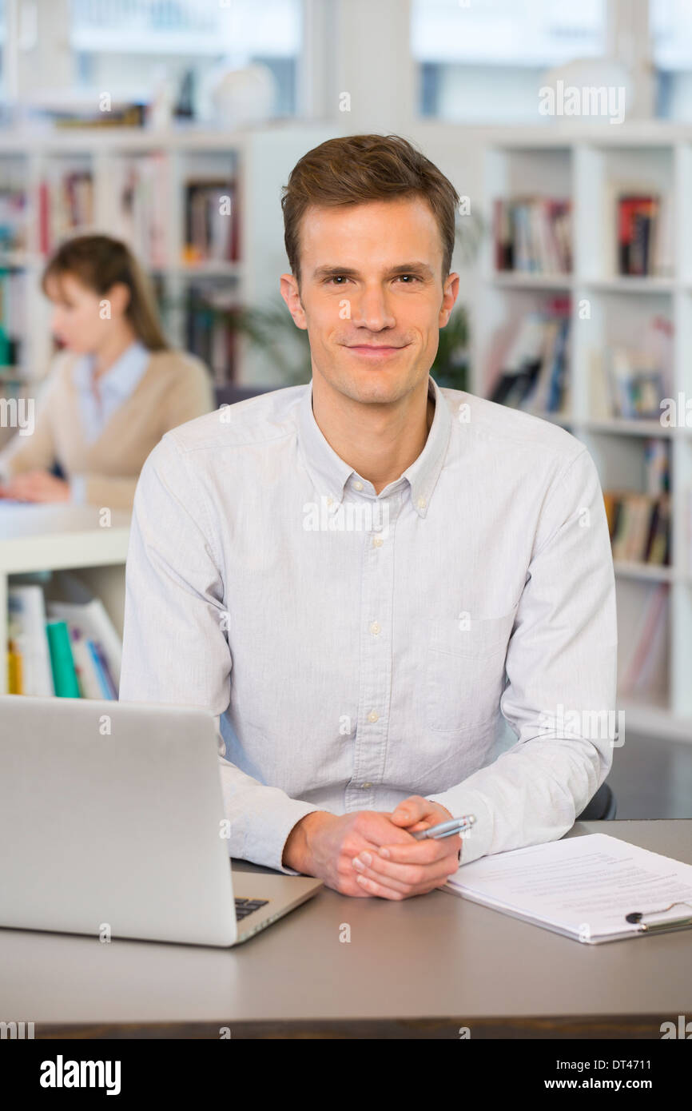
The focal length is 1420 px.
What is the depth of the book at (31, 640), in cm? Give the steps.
Opposite edges: (31, 584), (32, 696)
Actual size ≈ 20.1 cm
Size in the image = √((32 − 31)² + (696 − 584)²) = 112 px
Depth = focal length × actual size ÷ size in the image = 1420 × 20.1 ÷ 112 = 254.8 cm
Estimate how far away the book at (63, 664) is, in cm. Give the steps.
Opposite edges: (54, 620), (68, 698)
Actual size ≈ 14.6 cm
Size in the image = √((68 − 54)² + (698 − 620)²) = 79 px
Depth = focal length × actual size ÷ size in the image = 1420 × 14.6 ÷ 79 = 262.4 cm
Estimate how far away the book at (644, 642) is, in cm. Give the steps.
Opposite edges: (644, 580), (644, 704)
Actual size ≈ 42.3 cm
Size in the image = 704 − 580 = 124 px
Depth = focal length × actual size ÷ size in the image = 1420 × 42.3 ÷ 124 = 484.4 cm
